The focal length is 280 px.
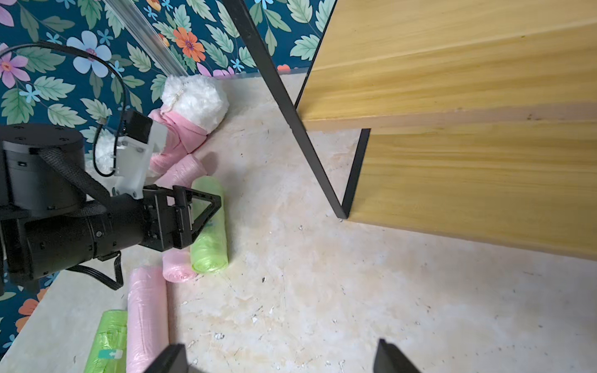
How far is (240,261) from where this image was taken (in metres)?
0.385

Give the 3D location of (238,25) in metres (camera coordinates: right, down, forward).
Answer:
(-0.035, -0.085, 0.160)

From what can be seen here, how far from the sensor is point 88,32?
1.925 feet

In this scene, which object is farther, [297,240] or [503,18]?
[297,240]

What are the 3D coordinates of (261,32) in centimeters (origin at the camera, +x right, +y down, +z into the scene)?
(-7.7, -28.6, 56.9)

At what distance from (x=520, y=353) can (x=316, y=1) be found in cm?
50.4

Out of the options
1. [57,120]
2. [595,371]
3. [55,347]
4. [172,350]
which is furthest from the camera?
[57,120]

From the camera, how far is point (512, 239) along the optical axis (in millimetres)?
277

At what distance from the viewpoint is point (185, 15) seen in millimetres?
601

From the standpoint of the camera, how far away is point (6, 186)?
18.3 cm

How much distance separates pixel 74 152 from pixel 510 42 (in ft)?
0.999

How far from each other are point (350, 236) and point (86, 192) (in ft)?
0.907

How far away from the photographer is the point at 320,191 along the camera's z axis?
39.6 cm

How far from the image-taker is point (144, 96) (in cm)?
71.1

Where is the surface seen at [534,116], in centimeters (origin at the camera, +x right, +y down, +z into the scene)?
(12.1, -3.3, 15.9)

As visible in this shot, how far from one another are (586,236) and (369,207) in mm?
182

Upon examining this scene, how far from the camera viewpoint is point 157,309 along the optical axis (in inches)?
13.84

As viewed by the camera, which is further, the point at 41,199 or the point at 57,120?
the point at 57,120

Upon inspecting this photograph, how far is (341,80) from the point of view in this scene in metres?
0.223

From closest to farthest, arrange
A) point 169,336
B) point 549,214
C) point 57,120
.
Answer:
point 549,214 < point 169,336 < point 57,120

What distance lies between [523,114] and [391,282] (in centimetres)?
19.3

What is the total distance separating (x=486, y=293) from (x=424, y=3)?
0.781 feet

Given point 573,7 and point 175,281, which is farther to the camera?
point 175,281
